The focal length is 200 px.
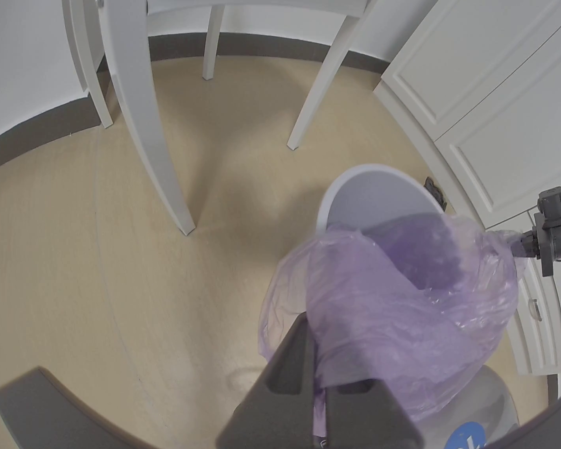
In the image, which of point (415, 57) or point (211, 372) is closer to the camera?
point (211, 372)

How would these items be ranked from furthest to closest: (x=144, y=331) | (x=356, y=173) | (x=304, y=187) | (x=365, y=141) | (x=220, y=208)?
(x=365, y=141) → (x=304, y=187) → (x=220, y=208) → (x=144, y=331) → (x=356, y=173)

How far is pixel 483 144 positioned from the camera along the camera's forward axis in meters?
0.449

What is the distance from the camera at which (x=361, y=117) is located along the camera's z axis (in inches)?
26.72

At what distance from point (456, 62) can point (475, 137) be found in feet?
0.934

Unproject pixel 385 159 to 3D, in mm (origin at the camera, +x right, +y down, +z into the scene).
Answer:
(359, -222, 623)

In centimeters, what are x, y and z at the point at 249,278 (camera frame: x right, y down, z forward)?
(-6.0, 10.2, 38.6)

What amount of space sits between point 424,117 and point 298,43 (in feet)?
1.972

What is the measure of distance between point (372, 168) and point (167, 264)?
0.374 meters

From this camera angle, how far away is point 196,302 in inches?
13.68

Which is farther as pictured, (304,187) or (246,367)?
(304,187)

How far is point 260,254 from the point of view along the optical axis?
0.408 metres

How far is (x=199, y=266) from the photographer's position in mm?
372

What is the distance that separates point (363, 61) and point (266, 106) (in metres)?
0.718

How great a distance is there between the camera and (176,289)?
347mm

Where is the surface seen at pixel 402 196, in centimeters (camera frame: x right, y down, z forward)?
(17.9, -4.0, 26.7)

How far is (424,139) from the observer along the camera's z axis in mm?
661

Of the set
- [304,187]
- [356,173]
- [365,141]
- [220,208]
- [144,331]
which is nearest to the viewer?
[356,173]

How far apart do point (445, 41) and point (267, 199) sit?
0.842m

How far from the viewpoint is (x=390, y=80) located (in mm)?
674

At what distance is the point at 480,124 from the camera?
431 millimetres

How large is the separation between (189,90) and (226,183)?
0.347m

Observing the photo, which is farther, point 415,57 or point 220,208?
point 415,57
